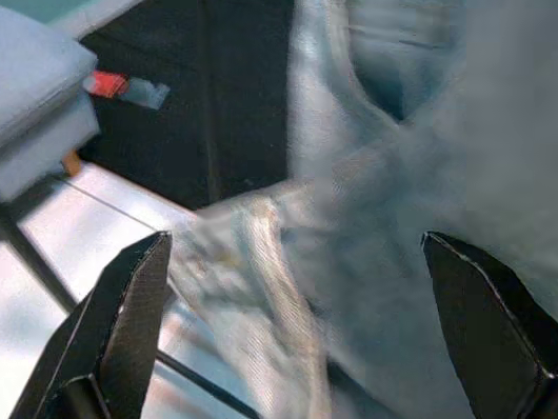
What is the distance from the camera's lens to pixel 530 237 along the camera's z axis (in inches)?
4.02

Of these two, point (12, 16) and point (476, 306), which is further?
point (12, 16)

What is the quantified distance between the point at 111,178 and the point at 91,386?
3.269 feet

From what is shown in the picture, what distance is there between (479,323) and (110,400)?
7.1 cm

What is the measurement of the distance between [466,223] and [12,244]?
351 millimetres

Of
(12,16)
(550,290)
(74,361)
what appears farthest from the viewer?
(12,16)

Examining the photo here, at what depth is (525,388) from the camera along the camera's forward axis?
0.074 meters

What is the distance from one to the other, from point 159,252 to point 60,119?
835 mm

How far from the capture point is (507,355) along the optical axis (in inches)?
3.09

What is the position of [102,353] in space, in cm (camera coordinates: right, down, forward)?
(-2.8, 2.3, 6.7)

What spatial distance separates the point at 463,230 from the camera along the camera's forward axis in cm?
10.7

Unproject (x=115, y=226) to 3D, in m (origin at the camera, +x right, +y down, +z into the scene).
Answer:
(-0.355, 0.037, 0.908)

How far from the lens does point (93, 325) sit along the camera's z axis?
7.3 cm

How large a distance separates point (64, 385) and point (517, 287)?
0.266 feet

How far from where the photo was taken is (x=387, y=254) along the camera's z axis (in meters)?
0.132

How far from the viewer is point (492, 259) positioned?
9.0cm

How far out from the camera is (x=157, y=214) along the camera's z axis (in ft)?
3.080

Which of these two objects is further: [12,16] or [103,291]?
[12,16]

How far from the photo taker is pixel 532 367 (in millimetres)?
73

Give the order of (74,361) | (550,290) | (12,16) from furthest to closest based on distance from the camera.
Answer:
(12,16) → (550,290) → (74,361)

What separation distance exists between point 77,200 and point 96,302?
961 mm

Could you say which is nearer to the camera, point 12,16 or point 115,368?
point 115,368

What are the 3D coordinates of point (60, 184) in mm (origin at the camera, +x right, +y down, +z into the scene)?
(-505, -57, 955)
